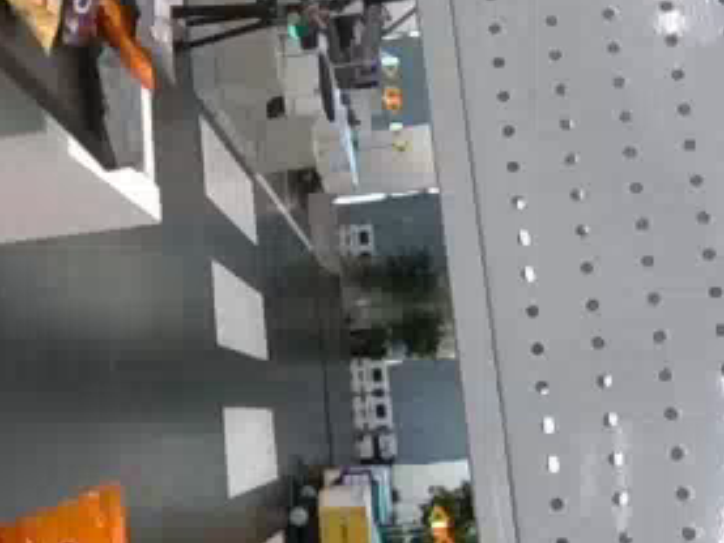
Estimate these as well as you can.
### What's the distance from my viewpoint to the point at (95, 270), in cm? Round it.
396 centimeters.

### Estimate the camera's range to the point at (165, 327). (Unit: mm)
4791 millimeters.

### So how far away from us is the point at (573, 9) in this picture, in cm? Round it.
47 centimeters.

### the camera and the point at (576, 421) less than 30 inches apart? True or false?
True.

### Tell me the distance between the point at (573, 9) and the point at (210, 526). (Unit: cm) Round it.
498 centimeters.

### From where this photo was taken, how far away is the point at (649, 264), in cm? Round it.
45 centimeters.

